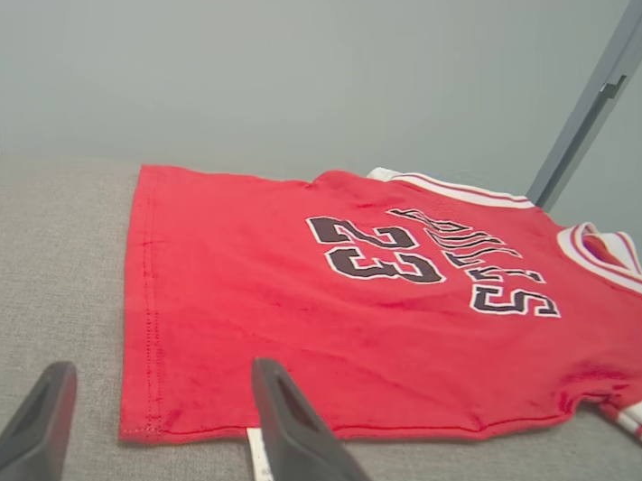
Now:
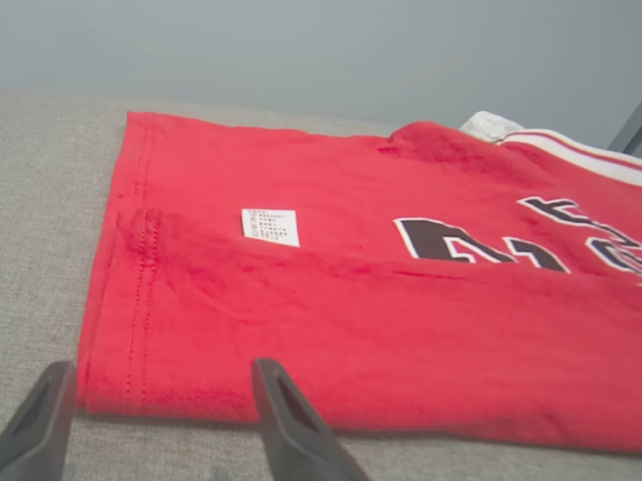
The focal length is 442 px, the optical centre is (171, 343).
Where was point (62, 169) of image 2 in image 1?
[91, 206]
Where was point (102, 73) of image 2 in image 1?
[104, 141]
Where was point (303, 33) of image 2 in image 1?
[265, 110]
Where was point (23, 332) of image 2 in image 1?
[79, 294]
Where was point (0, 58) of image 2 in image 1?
[20, 129]
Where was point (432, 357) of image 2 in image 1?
[325, 304]
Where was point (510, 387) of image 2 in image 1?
[370, 318]
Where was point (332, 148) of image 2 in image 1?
[276, 192]
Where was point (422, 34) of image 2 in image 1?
[358, 108]
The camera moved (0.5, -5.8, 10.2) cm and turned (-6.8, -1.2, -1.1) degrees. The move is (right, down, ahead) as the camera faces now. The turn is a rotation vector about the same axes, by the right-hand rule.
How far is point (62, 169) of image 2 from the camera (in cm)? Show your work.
Same point in image 1: (91, 206)
Lens distortion: small
With the camera's turn undone = (91, 206) rotated by (6.8, 1.2, 1.1) degrees = (100, 145)
Disparity in x = 100 - 62 = 38 px
Pixels from centre = 100 - 171 = -71 px
Depth = (focal length · move right - pixels from centre · move ahead) / disparity = (442 · 0.5 - (-71) · 10.2) / 38 = (221 - (-724.2)) / 38 = 945.2 / 38 = 24.9 cm
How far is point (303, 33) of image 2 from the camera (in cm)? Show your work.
Same point in image 1: (265, 110)
Lens distortion: too large to triangulate
Depth by eye ≈ 55.9 cm
